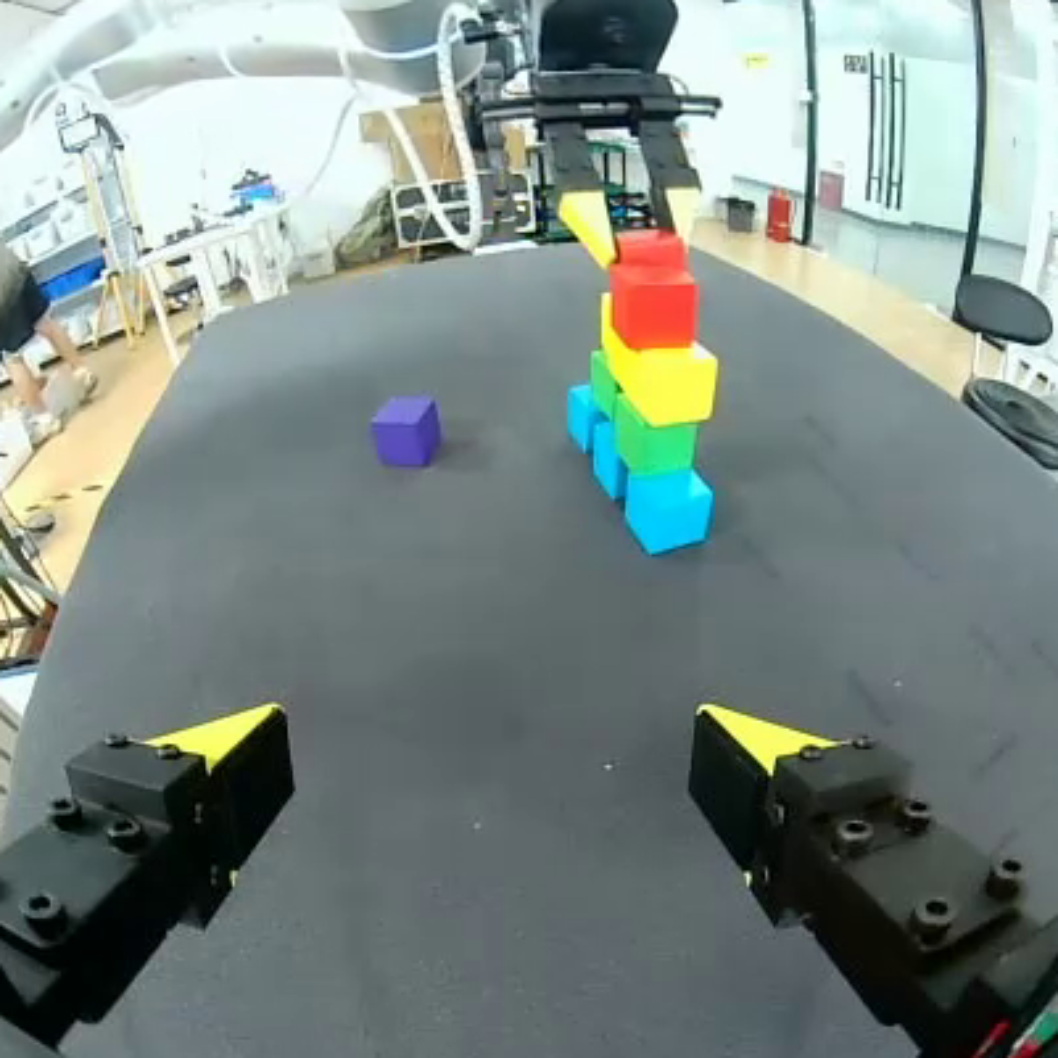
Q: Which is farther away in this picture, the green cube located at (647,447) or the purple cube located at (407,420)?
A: The farther one is the purple cube.
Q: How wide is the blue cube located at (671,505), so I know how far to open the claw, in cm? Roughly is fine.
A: Probably around 4 centimeters.
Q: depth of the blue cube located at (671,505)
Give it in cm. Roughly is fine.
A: The depth is 24 centimeters.
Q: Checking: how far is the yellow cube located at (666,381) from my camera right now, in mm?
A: 220 millimeters or so.
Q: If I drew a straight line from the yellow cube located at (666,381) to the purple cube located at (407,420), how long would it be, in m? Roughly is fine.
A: It comes to 0.15 meters.
